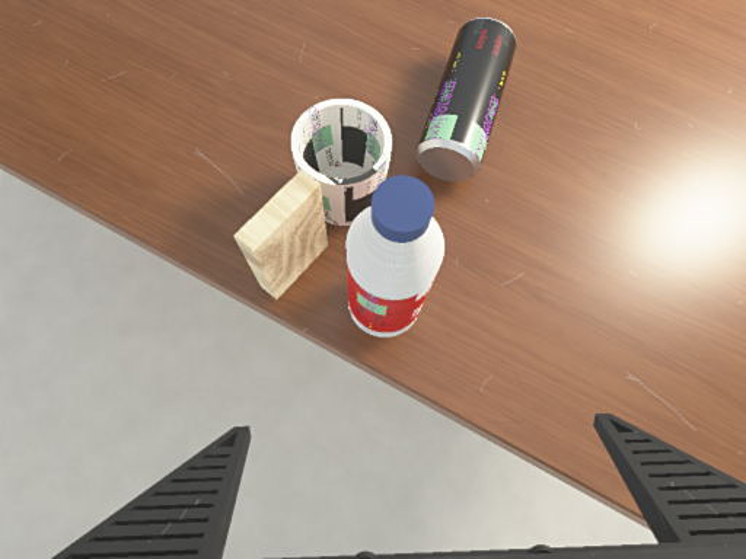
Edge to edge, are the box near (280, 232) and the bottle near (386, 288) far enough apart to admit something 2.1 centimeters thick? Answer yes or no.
yes

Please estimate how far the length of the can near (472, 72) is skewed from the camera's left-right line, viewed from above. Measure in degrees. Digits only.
72

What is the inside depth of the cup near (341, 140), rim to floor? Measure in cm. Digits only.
7.3

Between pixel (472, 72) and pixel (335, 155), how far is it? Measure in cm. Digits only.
12.7

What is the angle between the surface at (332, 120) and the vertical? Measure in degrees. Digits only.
2

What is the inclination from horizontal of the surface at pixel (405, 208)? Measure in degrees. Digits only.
0

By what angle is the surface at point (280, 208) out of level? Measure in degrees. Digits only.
1

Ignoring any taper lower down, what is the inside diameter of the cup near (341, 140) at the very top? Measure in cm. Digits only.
6.0

